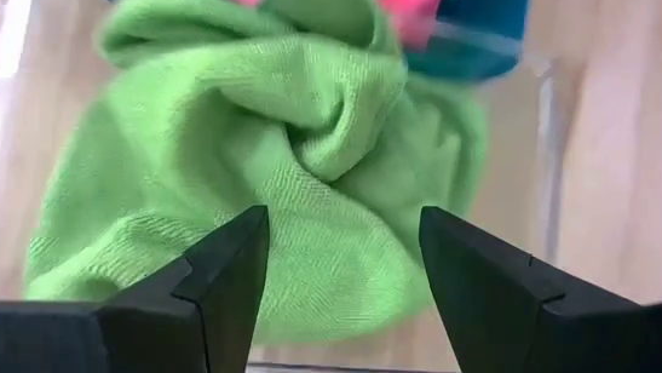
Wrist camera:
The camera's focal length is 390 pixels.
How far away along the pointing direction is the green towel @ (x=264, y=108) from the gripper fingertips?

2.0in.

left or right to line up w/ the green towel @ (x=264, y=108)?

Left.

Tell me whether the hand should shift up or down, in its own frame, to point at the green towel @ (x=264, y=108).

Up.

